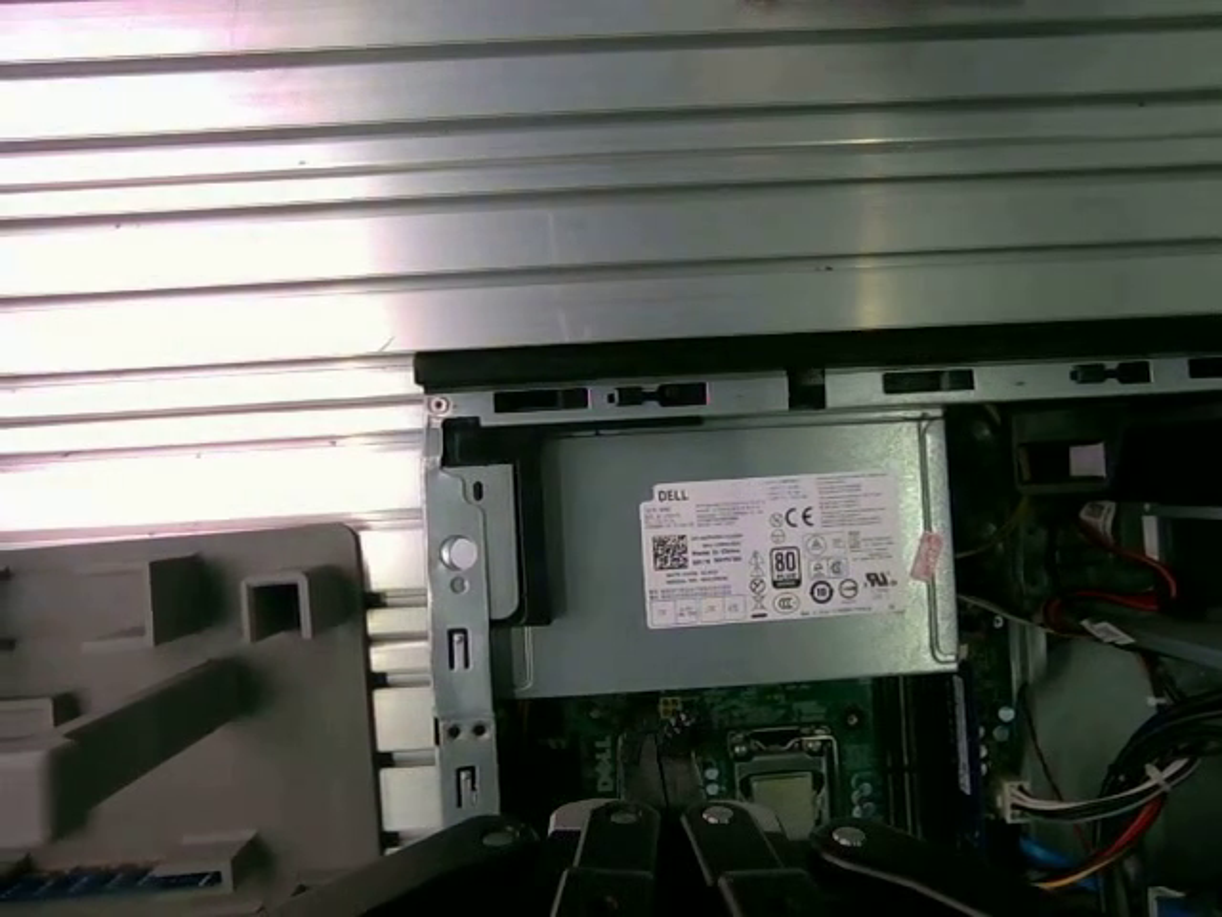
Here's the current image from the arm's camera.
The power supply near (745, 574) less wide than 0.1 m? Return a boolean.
True
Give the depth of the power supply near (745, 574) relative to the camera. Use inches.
The camera is separated from the power supply near (745, 574) by 8.8 in.
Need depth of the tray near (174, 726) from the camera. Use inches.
The distance between the lens and the tray near (174, 726) is 12.3 in.
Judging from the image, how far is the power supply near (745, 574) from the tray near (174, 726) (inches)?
The direct distance between the power supply near (745, 574) and the tray near (174, 726) works out to 9.9 in.
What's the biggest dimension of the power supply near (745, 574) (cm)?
At full length, the power supply near (745, 574) measures close to 11.9 cm.
